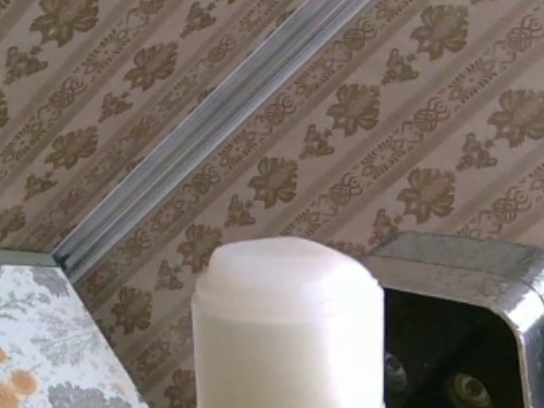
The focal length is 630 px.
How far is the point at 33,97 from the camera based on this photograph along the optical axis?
0.644 metres

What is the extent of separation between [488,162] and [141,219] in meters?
0.464

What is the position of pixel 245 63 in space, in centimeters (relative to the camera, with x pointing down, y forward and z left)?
(-17.6, 82.2, 3.4)

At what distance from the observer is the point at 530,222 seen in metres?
0.708

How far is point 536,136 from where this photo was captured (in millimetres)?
719

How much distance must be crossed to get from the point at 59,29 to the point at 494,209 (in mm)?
497

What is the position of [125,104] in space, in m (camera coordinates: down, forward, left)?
(-0.113, 0.745, 0.169)

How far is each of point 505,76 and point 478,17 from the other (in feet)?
0.262

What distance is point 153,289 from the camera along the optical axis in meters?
0.869

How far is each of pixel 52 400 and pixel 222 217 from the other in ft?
1.041

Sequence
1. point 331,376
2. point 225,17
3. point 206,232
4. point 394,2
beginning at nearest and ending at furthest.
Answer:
point 331,376 → point 225,17 → point 394,2 → point 206,232

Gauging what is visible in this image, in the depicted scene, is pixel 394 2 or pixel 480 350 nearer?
pixel 480 350

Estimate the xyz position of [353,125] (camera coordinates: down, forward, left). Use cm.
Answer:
(-9.6, 79.6, -10.2)

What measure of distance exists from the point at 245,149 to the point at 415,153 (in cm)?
22.2

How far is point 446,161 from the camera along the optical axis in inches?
29.53

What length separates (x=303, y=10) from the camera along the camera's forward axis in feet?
2.642

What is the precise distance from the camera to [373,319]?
7.3 cm

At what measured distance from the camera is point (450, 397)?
0.375 feet

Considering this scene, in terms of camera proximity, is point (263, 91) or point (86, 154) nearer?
point (86, 154)

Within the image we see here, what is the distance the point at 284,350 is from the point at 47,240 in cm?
86.0

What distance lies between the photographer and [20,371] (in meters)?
0.645

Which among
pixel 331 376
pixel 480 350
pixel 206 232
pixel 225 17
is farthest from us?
pixel 206 232
